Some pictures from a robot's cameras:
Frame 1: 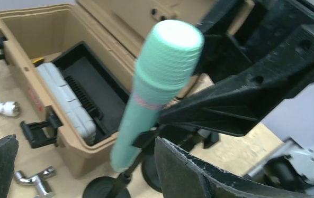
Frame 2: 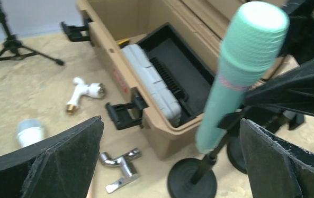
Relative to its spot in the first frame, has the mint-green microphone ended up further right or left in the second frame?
Right.
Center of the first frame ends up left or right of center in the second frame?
Right.
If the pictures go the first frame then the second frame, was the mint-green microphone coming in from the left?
Yes.
